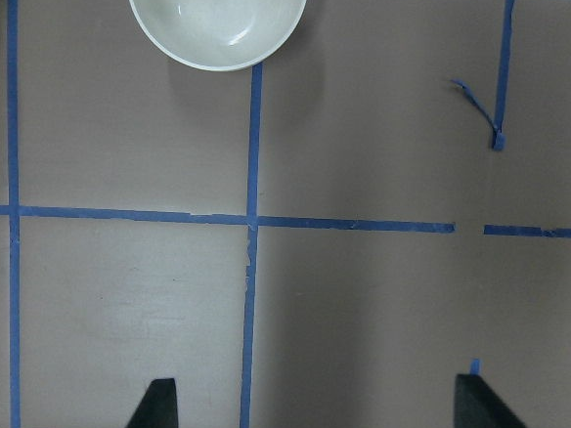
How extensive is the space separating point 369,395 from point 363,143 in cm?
26.5

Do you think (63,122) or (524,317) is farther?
(524,317)

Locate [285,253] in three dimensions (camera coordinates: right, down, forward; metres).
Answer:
(0.000, 0.041, 0.465)

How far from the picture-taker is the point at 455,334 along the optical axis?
1.568 feet

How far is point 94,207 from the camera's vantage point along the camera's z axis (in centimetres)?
45.5

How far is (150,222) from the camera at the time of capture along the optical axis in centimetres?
45.8

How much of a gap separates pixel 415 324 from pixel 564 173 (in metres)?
0.217

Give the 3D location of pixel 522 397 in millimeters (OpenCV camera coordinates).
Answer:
(255, 197, 487)

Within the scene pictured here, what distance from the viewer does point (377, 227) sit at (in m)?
0.465

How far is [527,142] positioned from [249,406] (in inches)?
15.57

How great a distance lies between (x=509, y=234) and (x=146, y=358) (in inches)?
15.70

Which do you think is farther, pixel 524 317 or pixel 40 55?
pixel 524 317

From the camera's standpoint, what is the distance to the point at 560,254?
1.558 ft

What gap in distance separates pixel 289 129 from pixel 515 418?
369mm

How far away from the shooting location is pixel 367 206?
0.464 metres

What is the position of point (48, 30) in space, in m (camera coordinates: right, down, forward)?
(-0.231, -0.178, 0.439)

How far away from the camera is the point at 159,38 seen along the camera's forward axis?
387 millimetres

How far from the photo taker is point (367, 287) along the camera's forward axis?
0.471 meters

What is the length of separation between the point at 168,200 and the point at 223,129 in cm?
9.1

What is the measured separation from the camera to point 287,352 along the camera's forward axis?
474 millimetres
